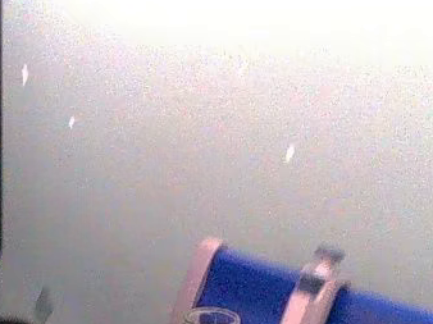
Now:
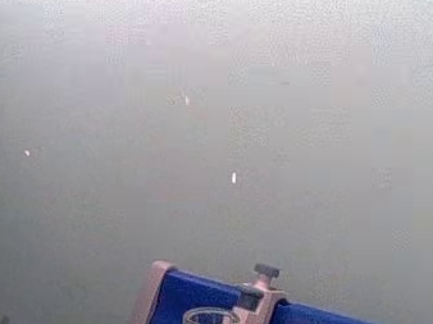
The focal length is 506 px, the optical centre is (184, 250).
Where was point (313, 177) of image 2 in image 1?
[377, 153]
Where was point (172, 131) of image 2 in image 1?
[223, 101]
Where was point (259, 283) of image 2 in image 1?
[321, 267]
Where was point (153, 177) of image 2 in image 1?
[201, 150]
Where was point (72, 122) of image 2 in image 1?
[117, 91]
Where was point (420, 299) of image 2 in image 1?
out of view
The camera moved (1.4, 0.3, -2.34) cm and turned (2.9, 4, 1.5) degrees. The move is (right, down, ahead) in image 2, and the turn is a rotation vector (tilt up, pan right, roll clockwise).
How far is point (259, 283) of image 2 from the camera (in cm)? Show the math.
Same point in image 1: (321, 267)
Lens distortion: small
Without the rotation = (321, 267) rotated by (-2.9, -4, -1.5) degrees = (285, 289)
Parallax in x = 285 - 259 = 26 px
Pixels from centre = 285 - 184 = 101 px
Depth = (focal length * move right - pixels from centre * move ahead) / parallax = (506 * 1.4 - 101 * (-2.34)) / 26 = (708.4 - (-236.34)) / 26 = 944.74 / 26 = 36.3 cm
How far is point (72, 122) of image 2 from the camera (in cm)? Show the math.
Same point in image 1: (117, 91)
Lens distortion: small
Without the rotation = (117, 91) rotated by (-2.9, -4, -1.5) degrees = (78, 119)
Parallax in x = 78 - 72 = 6 px, too small to triangulate
Depth by eye ~ 75.3 cm
